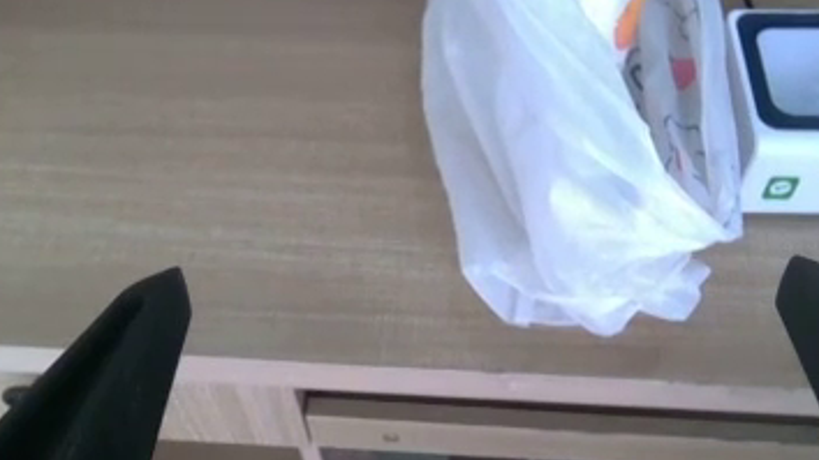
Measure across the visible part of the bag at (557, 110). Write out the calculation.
Physical size: about 16.1 cm
Opposite edges: (428, 124), (727, 94)
Apparent size = sqrt((727 - 428)^2 + (124 - 94)^2) = 301 px
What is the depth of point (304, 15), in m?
0.541
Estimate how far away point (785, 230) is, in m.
0.437
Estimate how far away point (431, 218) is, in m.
0.438
